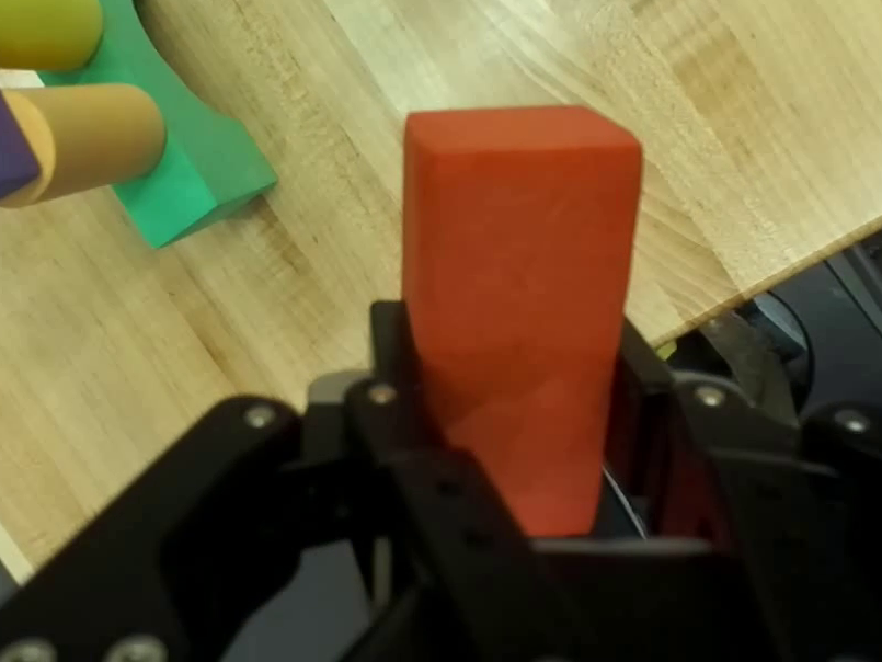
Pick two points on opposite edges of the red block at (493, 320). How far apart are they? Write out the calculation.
True span: about 3.8 cm
Endpoints: (408, 319), (623, 323)
Span in pixels = sqrt((623 - 408)^2 + (323 - 319)^2) = 215 px
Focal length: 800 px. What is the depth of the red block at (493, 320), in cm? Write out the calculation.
Depth = focal length * true span / span in pixels = 800 * 3.8 / 215 = 14.1 cm
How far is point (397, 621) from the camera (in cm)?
8.4
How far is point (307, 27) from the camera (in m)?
0.376
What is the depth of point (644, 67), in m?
0.342
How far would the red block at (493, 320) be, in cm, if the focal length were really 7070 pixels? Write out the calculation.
Depth = focal length * true span / span in pixels = 7070 * 3.8 / 215 = 125.0 cm
